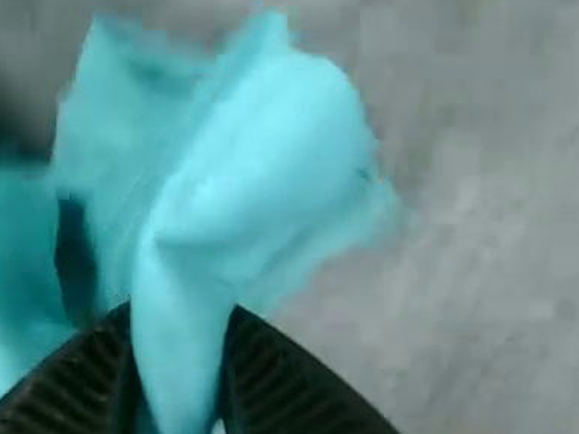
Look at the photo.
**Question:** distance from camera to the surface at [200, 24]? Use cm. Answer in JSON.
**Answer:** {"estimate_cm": 17.5}

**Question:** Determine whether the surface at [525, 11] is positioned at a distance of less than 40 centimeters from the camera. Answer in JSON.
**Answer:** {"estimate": true}

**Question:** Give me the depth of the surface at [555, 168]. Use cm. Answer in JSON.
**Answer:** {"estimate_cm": 19.8}

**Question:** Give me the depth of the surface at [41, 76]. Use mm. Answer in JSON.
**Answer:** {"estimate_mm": 178}

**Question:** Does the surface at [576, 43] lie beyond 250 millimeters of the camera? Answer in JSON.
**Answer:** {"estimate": false}

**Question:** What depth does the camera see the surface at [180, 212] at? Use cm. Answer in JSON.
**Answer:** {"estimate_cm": 13.3}

